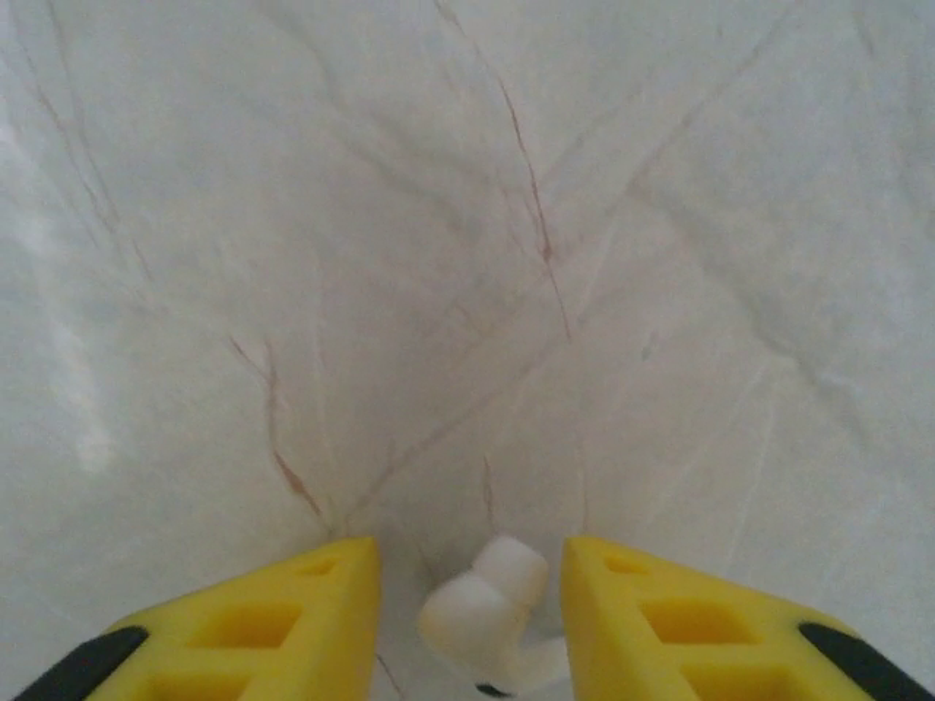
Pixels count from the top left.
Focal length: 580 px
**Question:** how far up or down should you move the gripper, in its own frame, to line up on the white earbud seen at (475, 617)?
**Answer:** Offset is 6mm down.

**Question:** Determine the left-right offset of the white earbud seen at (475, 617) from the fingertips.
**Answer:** 1mm right to line up with the white earbud seen at (475, 617).

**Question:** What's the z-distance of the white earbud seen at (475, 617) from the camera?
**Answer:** Estimated at 91mm.

